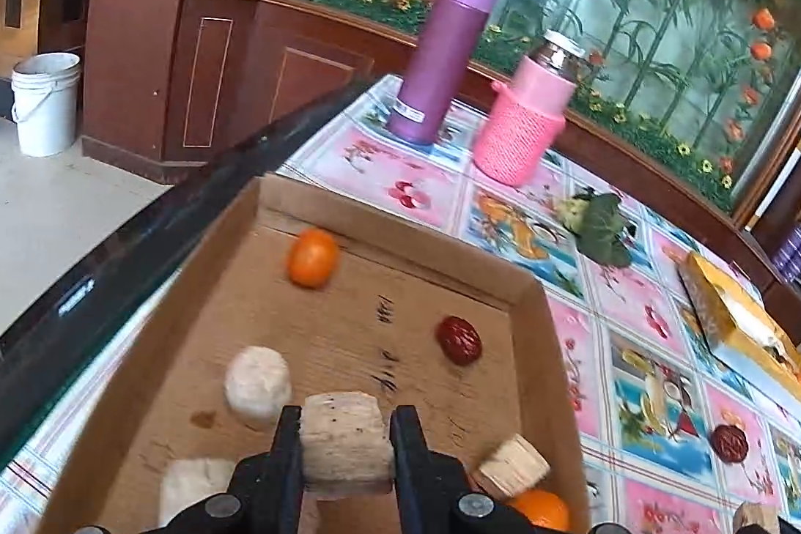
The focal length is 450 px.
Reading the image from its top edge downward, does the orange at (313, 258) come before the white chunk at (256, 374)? yes
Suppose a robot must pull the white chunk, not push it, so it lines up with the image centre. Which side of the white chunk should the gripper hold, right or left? right
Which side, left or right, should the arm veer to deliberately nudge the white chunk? left
